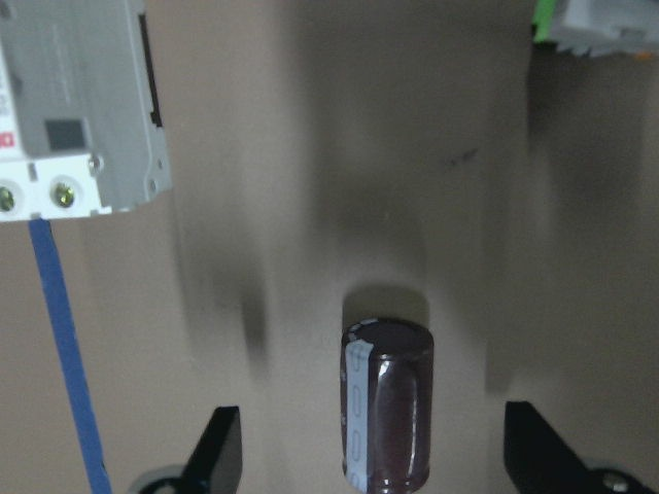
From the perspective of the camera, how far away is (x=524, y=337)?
6.46 inches

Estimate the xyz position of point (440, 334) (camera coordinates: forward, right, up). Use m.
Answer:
(0.168, 0.037, -0.031)

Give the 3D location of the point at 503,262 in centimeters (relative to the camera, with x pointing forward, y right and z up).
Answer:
(15.8, 5.6, -0.6)

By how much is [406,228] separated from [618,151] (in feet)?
0.224

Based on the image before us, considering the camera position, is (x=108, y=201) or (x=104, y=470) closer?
(x=108, y=201)

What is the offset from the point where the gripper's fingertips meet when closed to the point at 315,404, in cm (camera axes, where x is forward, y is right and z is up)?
(2.0, -1.9, -0.2)

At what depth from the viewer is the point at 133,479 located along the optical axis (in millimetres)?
199

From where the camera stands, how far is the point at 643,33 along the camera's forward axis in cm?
10.6

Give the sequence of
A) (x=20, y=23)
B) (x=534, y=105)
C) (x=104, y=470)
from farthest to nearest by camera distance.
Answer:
1. (x=104, y=470)
2. (x=534, y=105)
3. (x=20, y=23)

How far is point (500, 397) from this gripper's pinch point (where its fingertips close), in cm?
4.9

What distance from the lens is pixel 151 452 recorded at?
0.637 feet

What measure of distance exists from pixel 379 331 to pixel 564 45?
10.1 cm

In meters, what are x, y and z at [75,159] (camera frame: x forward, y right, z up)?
(0.121, -0.066, 0.022)

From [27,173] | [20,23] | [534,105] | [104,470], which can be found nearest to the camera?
[20,23]

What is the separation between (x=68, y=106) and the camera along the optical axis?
0.372 ft

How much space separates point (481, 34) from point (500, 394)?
12.1 cm

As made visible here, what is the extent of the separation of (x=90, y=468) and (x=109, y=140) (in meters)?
0.148

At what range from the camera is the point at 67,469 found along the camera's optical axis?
0.202 metres

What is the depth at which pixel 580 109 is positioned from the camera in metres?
0.143

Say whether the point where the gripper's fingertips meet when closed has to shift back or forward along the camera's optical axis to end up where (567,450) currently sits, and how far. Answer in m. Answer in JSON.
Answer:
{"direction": "back", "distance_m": 0.043}

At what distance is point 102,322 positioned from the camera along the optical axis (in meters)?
0.182

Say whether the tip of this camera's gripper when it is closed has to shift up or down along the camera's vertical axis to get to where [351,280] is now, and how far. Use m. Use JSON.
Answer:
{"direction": "up", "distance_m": 0.047}

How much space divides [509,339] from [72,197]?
0.466ft

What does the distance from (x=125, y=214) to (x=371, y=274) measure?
9.0 centimetres

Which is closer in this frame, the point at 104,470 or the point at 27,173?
the point at 27,173

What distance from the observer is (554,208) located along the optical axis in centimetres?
15.2
